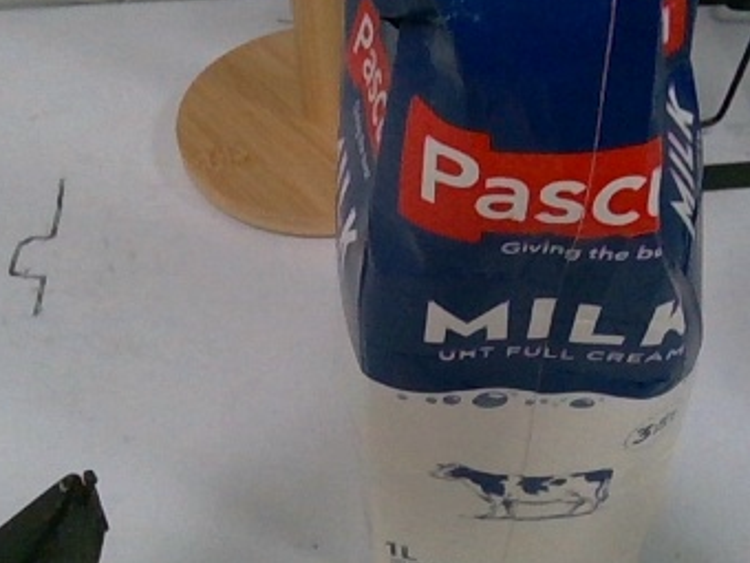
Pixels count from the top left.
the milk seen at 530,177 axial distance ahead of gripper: 2.3 centimeters
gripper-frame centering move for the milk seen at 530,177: 1.1 centimeters to the right, then 2.8 centimeters up
